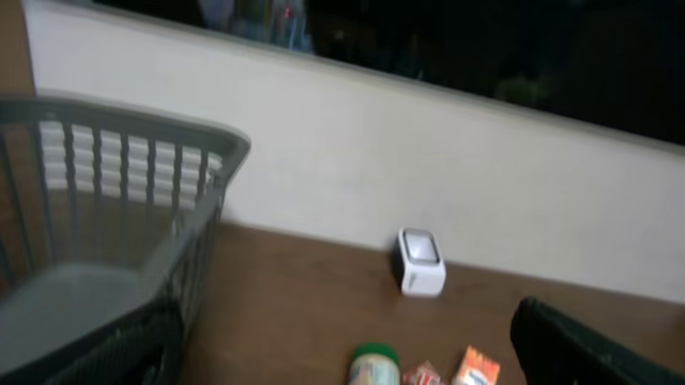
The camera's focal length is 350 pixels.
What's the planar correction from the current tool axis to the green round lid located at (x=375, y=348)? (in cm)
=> Right: 4.0 cm, down: 31.7 cm
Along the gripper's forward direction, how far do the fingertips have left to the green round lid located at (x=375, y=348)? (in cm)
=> About 25.4 cm
